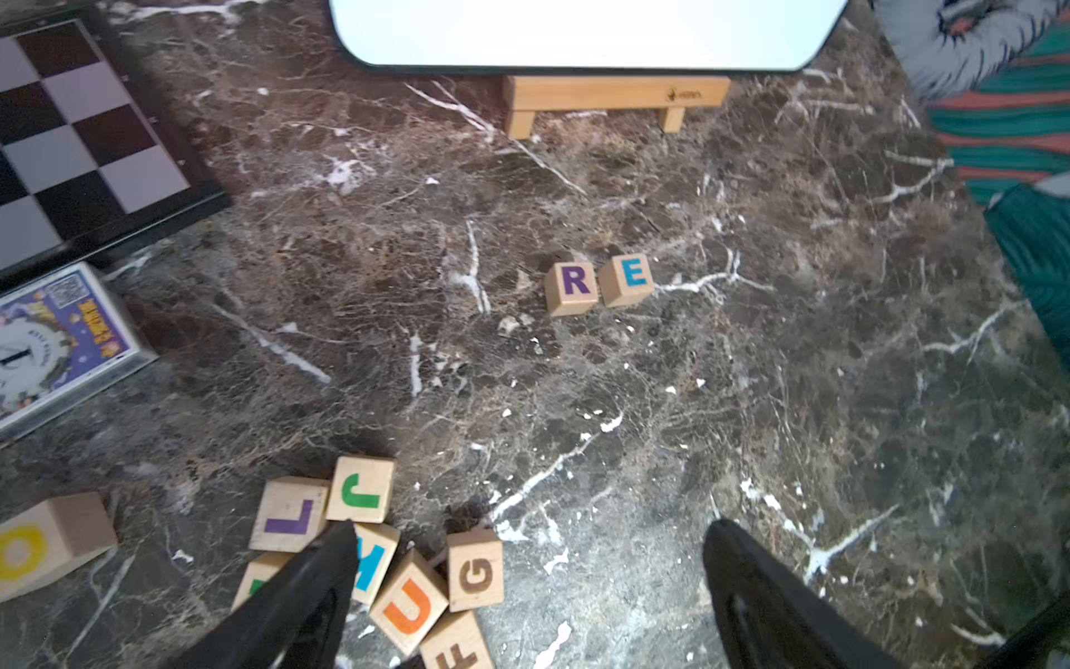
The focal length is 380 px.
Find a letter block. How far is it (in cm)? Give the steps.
Location: (473, 549)
Opposite edges: (448, 571), (503, 568)
Size in pixels = √((503 - 448)² + (571 - 568)²) = 55 px
Actual size ≈ 3.0 cm
Depth = focal length · actual size / size in pixels = 380 · 3.0 / 55 = 20.7 cm
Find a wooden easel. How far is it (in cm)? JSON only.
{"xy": [533, 93], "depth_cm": 27.0}
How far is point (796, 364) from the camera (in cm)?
33.1
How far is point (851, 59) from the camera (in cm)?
47.2
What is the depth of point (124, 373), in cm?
21.1
